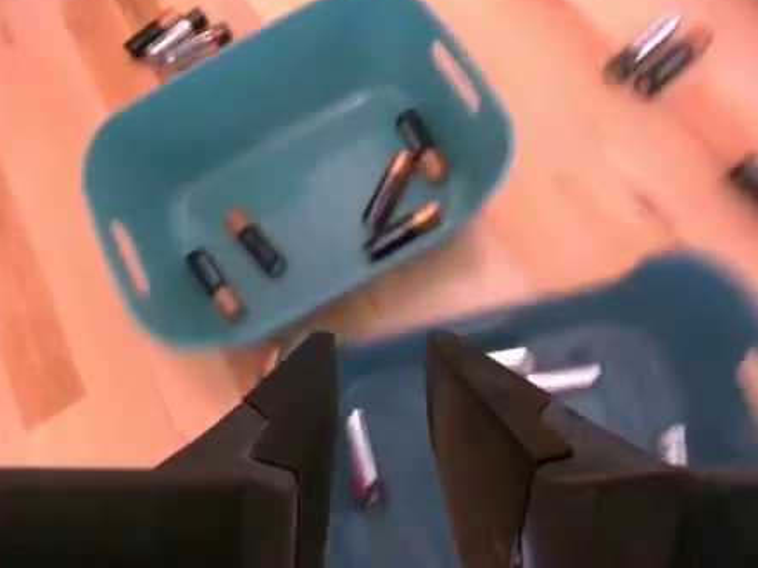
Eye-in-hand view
In the end effector frame, the vertical misalignment between the approach axis and the battery near (363, 465) is 14.3 cm down.
The battery near (363, 465) is at a depth of 28.8 cm.
